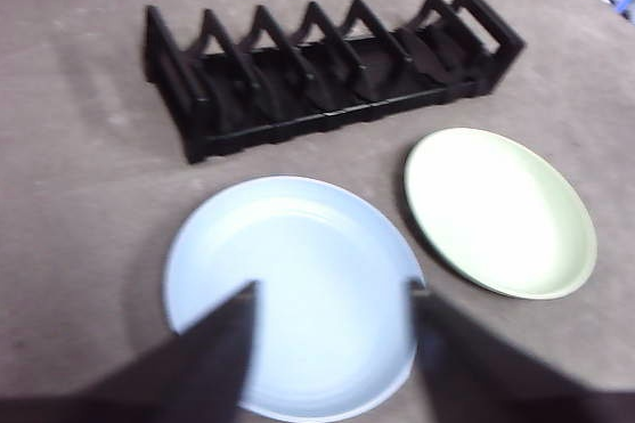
Query: Looking at the image, how far left or right of the fingertips is the blue plate at (290, 292)?
1: left by 0.034 metres
2: right by 0.034 metres
Result: 1
Query: How much farther forward along the approach axis is the blue plate at (290, 292) than the fingertips?
1: 0.239 metres
2: 0.150 metres
Result: 1
